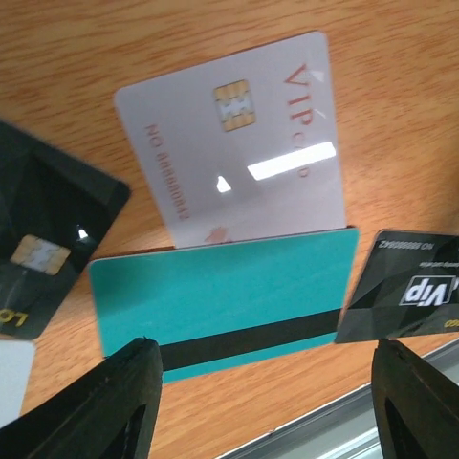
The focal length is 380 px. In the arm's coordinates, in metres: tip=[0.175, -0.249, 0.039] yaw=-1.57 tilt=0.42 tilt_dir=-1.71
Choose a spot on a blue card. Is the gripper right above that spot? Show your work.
Blue card: pixel (223, 306)
Spot straight below the gripper: (228, 289)
Gap right in the picture ≈ -0.002 m
Gap up in the picture ≈ -0.006 m
Picture right, in the arm's axes = (cos(yaw), sin(yaw)) = (cos(-1.57), sin(-1.57)) = (0.001, -1.000)
Picture up, in the arm's axes = (-sin(yaw), cos(yaw)) = (1.000, 0.001)
Move = gap right × picture right + gap up × picture up = -0.002 × (0.001, -1.000) + (-0.006) × (1.000, 0.001) = (-0.006, 0.002) m
Goal = tip + move = (0.175, -0.249) + (-0.006, 0.002) = (0.169, -0.247) m
Length of the move = √((-0.006)² + 0.002²) = 0.006 m
Lined up (within 0.02 m)? 0.006 < 0.02, so yes
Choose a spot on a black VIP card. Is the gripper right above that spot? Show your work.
Black VIP card: pixel (38, 209)
Spot straight below the gripper: (228, 289)
Gap right in the picture ≈ -0.045 m
Gap up in the picture ≈ 0.037 m
Picture right, in the arm's axes = (cos(yaw), sin(yaw)) = (cos(-1.57), sin(-1.57)) = (0.001, -1.000)
Picture up, in the arm's axes = (-sin(yaw), cos(yaw)) = (1.000, 0.001)
Move = gap right × picture right + gap up × picture up = -0.045 × (0.001, -1.000) + 0.037 × (1.000, 0.001) = (0.037, 0.045) m
Goal = tip + move = (0.175, -0.249) + (0.037, 0.045) = (0.212, -0.204) m
Length of the move = √(0.037² + 0.045²) = 0.058 m
Lined up (within 0.02 m)? 0.058 ≥ 0.02, so no
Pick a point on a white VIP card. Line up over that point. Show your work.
White VIP card: pixel (231, 134)
Spot straight below the gripper: (228, 289)
Gap right in the picture ≈ 0.003 m
Gap up in the picture ≈ 0.050 m
Picture right, in the arm's axes = (cos(yaw), sin(yaw)) = (cos(-1.57), sin(-1.57)) = (0.001, -1.000)
Picture up, in the arm's axes = (-sin(yaw), cos(yaw)) = (1.000, 0.001)
Move = gap right × picture right + gap up × picture up = 0.003 × (0.001, -1.000) + 0.050 × (1.000, 0.001) = (0.050, -0.003) m
Goal = tip + move = (0.175, -0.249) + (0.050, -0.003) = (0.225, -0.252) m
Length of the move = √(0.050² + (-0.003)²) = 0.050 m
Lined up before the move (within 0.02 m)? 0.050 ≥ 0.02, so no
